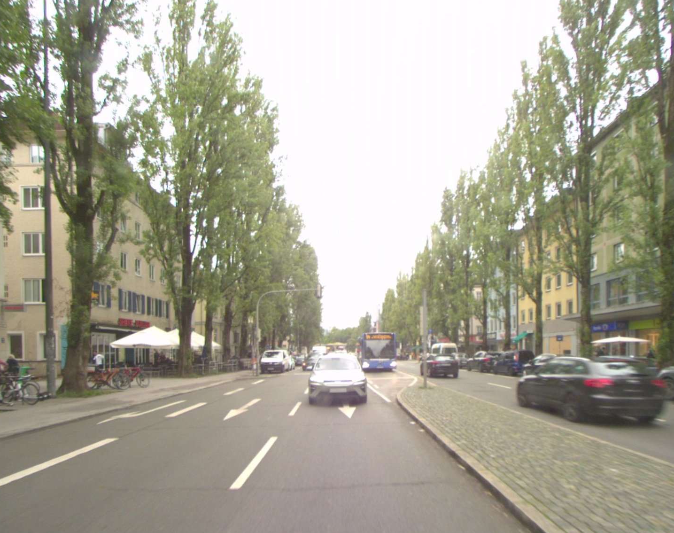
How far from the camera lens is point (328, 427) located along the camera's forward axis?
30.0 ft

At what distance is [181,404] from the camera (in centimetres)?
1429

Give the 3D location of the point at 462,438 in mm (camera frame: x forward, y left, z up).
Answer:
(6935, -2171, -2956)

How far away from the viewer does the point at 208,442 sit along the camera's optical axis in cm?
771

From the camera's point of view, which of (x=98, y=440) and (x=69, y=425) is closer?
(x=98, y=440)

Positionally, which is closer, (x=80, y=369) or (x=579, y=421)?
(x=579, y=421)

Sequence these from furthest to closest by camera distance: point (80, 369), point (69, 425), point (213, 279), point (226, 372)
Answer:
point (226, 372) > point (213, 279) > point (80, 369) > point (69, 425)

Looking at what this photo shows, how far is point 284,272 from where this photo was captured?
45163 mm

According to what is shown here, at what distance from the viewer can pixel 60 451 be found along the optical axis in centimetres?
742

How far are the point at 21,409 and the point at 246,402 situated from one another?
6849 mm

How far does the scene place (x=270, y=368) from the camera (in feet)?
110

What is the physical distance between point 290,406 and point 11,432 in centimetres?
706

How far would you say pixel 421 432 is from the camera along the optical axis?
7908 millimetres

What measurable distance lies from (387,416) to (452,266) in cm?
5429

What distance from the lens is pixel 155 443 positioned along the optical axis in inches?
308

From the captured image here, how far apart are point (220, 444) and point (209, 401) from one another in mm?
7989

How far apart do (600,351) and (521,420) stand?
27999 millimetres

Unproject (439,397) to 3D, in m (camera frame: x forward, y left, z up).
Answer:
(13.50, -3.40, -4.30)

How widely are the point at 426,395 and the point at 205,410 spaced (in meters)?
7.36

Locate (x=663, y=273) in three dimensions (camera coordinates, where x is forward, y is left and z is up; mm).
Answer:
(19593, -14854, -405)

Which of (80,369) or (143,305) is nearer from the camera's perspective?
(80,369)

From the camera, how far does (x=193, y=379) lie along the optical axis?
2621 cm

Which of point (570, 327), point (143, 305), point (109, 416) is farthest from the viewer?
point (570, 327)
